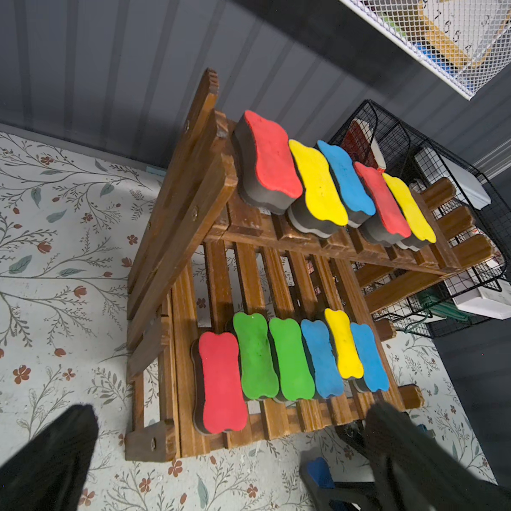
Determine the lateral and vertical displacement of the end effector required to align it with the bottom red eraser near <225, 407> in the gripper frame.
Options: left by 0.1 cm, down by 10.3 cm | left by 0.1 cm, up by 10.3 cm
left by 0.1 cm, down by 10.3 cm

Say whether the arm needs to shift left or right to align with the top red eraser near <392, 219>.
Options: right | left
right

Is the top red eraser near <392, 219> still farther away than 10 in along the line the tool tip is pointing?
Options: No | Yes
No

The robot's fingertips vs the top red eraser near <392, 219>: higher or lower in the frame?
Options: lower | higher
lower

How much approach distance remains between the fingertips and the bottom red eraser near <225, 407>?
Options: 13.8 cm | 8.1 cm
8.1 cm

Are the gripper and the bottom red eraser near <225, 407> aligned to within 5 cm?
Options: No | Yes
No

